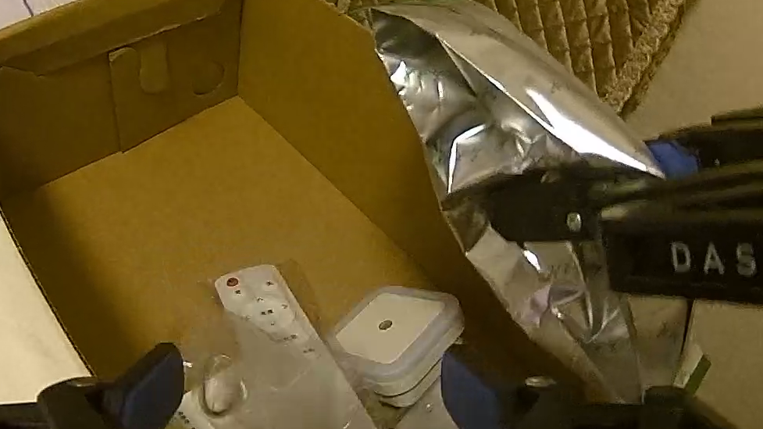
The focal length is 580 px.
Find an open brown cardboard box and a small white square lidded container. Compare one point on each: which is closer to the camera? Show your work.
Open brown cardboard box: at (171, 152), depth ≈ 41.2 cm
Small white square lidded container: at (393, 336), depth ≈ 29.3 cm
Comparison: 29.3 < 41.2
Closer to the camera: small white square lidded container
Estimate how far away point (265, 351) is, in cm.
29.8
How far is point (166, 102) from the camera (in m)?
0.406
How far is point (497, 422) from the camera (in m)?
0.100
